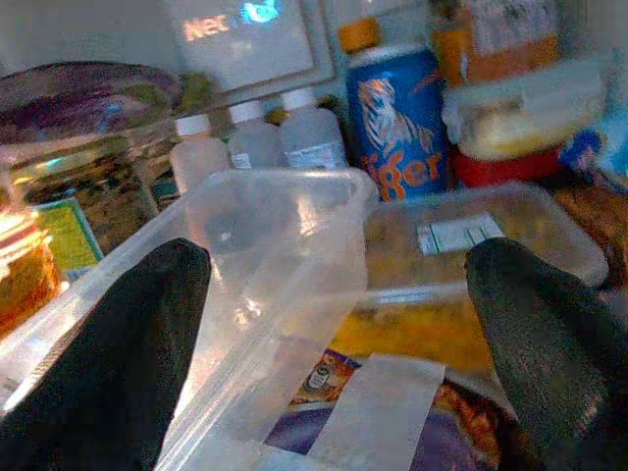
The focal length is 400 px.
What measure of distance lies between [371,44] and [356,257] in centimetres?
20.0

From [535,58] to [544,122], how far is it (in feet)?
0.155

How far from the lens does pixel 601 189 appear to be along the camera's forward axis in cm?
21.2

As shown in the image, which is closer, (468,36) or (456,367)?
(456,367)

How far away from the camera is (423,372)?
0.161 m

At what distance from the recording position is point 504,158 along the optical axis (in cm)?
25.3

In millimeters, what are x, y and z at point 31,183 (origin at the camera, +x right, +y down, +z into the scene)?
(-154, -24, 218)

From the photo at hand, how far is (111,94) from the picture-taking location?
26.0cm

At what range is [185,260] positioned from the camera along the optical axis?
0.084 m

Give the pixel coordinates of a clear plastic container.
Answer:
(264,264)

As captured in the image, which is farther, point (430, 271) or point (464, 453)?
point (430, 271)

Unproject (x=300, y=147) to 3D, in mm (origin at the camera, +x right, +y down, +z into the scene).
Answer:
(-8, -59, 292)

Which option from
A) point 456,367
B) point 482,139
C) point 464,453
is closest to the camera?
point 464,453

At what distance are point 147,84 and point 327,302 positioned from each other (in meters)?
0.205

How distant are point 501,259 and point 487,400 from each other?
0.090m

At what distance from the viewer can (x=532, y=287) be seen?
7.2cm

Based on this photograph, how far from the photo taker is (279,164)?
29.9 centimetres

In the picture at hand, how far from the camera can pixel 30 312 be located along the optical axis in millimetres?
222
